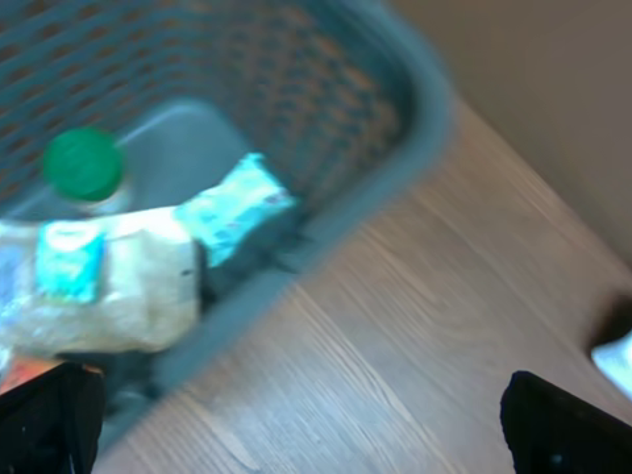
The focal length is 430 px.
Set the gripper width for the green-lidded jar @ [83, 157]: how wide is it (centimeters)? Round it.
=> 7 centimeters
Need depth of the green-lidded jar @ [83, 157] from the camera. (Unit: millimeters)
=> 386 millimeters
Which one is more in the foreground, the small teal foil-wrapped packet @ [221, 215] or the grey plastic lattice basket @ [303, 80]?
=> The grey plastic lattice basket
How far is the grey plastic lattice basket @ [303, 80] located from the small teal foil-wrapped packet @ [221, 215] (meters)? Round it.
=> 0.17 meters
